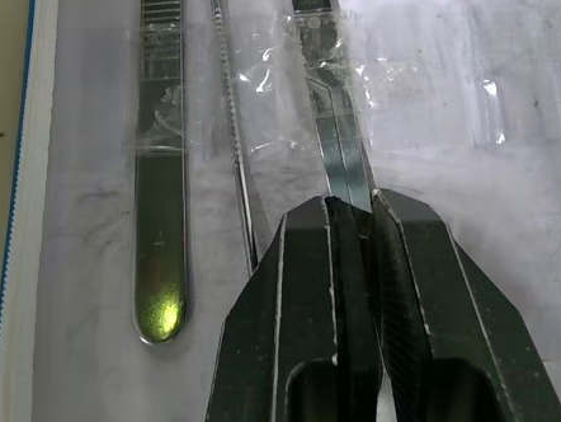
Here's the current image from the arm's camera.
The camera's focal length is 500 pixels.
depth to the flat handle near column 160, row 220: 10.2cm
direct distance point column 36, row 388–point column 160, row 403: 2.4cm
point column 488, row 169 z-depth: 10.2cm
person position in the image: not visible
